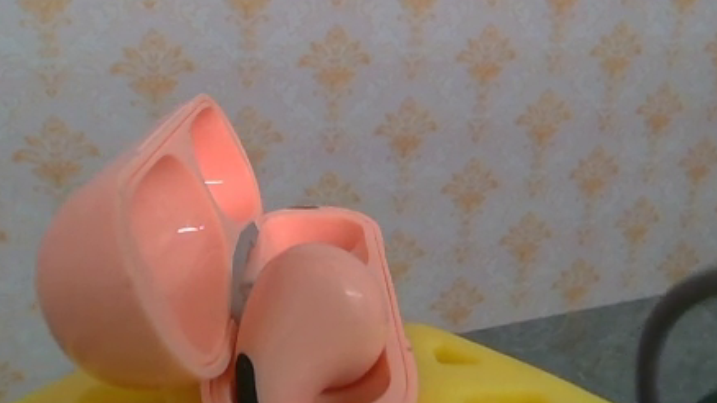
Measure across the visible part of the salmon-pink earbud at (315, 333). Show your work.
Real size ≈ 1.5 cm
Opposite edges: (240, 322), (383, 343)
Apparent size = √((383 − 240)² + (343 − 322)²) = 145 px
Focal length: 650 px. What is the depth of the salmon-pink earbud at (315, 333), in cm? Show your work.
Distance = focal length × real size ÷ apparent size = 650 × 1.5 ÷ 145 = 6.7 cm
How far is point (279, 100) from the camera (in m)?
0.52
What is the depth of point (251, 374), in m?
0.06
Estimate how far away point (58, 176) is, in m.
0.48
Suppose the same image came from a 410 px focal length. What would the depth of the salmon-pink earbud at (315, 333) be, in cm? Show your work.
Distance = focal length × real size ÷ apparent size = 410 × 1.5 ÷ 145 = 4.2 cm
